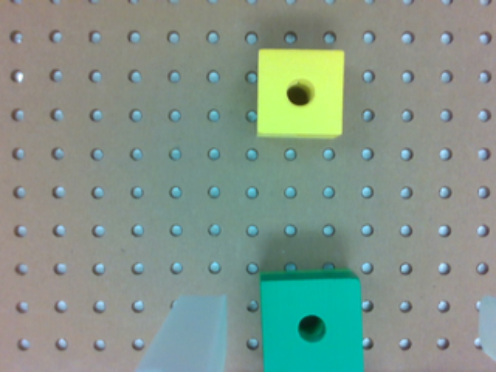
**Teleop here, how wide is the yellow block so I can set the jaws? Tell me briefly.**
The yellow block is roughly 4.9 centimeters across.

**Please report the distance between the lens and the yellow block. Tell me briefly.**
Measured from the camera, the yellow block is 28.7 centimeters away.

